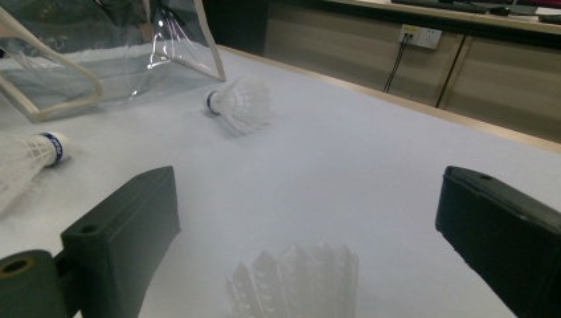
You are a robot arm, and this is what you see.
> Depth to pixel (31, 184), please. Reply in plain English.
21.5 cm or so.
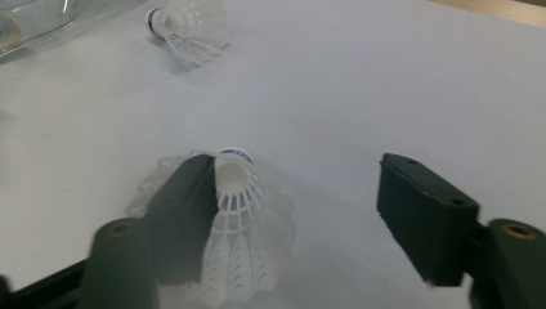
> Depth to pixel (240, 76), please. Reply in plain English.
23.4 cm or so.
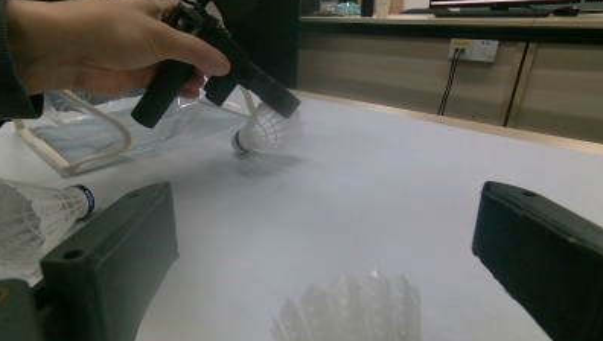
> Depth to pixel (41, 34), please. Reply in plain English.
19.9 cm or so.
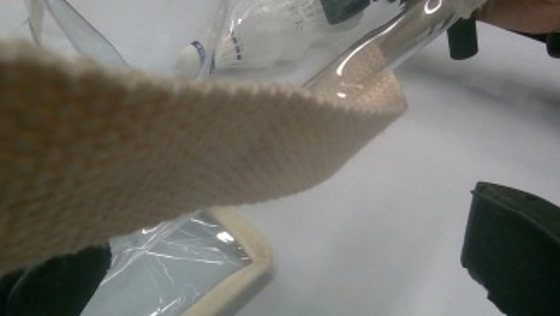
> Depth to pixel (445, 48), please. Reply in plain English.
44.2 cm or so.
